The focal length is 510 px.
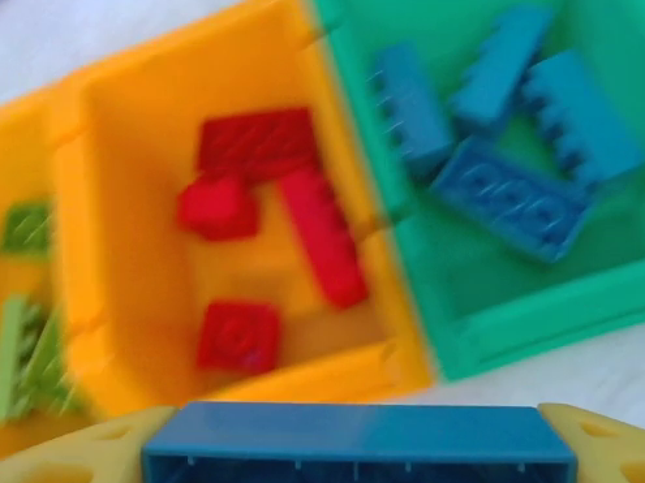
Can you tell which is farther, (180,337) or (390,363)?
(180,337)

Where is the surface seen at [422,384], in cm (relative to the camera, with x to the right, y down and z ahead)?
(4.1, 5.8, 20.5)

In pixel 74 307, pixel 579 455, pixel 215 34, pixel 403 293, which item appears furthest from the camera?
pixel 215 34

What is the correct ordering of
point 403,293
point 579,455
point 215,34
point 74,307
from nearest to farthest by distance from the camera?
1. point 579,455
2. point 403,293
3. point 74,307
4. point 215,34

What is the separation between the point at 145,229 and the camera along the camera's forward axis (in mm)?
247

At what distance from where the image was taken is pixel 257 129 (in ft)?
0.886

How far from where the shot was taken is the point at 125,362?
0.656 feet

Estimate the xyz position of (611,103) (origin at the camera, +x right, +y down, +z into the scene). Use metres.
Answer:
(0.125, -0.060, 0.215)

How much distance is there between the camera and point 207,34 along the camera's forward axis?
0.756 ft

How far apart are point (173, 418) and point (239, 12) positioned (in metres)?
0.197

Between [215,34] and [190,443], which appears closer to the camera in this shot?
[190,443]

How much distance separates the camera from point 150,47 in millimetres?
236

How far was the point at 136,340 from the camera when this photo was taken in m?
0.211

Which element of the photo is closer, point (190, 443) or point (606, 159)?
point (190, 443)

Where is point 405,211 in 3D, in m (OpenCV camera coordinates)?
(0.029, -0.010, 0.178)

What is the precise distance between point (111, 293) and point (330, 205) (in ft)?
0.327

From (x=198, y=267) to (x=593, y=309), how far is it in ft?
0.631

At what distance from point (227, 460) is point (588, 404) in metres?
0.194

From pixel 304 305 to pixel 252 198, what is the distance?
6.2cm

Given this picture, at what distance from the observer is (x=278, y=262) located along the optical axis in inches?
10.62

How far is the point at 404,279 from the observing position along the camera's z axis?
17.7cm

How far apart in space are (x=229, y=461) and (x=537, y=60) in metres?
0.241

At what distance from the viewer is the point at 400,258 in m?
0.175
